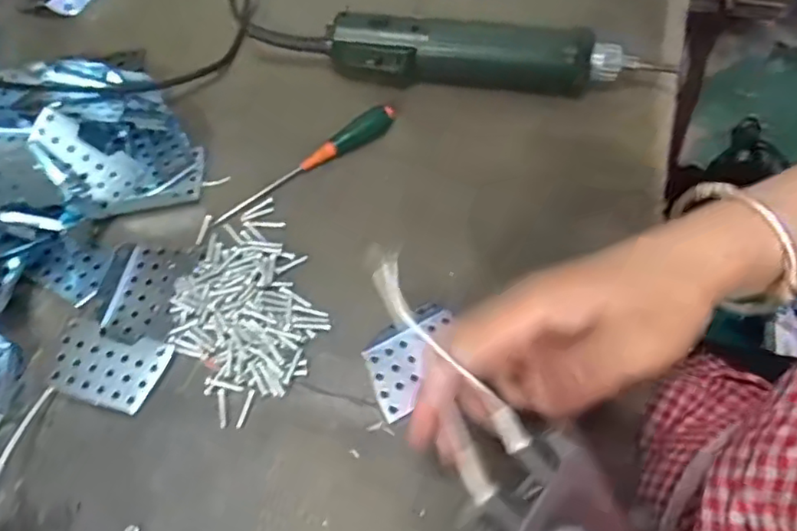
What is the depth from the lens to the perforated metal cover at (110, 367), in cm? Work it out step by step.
Edges: (58, 349), (159, 381)
Real size parallel to the image plane ≈ 6.3 cm
Apparent size = √((159 − 58)² + (381 − 349)²) = 106 px
Focal length ≈ 600 px
Distance from the camera = focal length × real size ÷ apparent size = 600 × 6.3 ÷ 106 = 35.7 cm
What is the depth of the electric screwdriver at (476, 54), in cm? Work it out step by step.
Edges: (327, 45), (666, 69)
Real size parallel to the image plane ≈ 24.6 cm
Apparent size = √((666 − 327)² + (69 − 45)²) = 340 px
Distance from the camera = focal length × real size ÷ apparent size = 600 × 24.6 ÷ 340 = 43.4 cm
